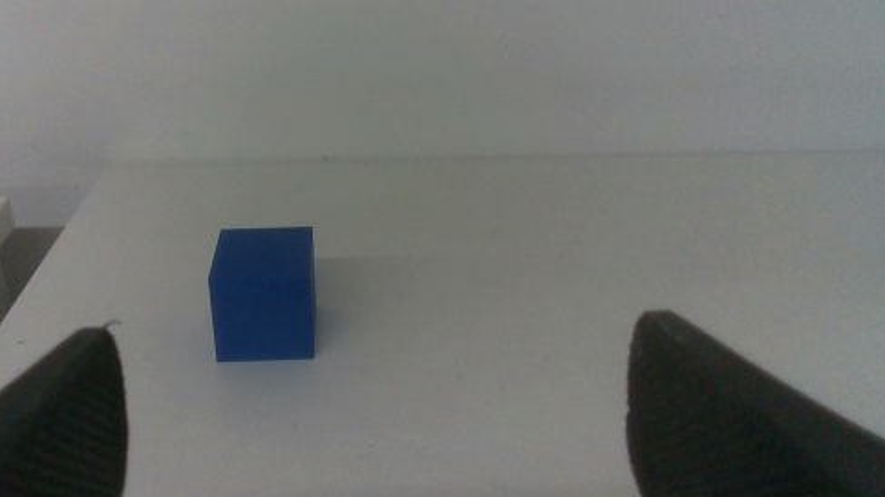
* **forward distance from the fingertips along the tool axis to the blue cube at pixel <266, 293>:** 10 in
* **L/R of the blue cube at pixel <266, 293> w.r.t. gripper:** Left
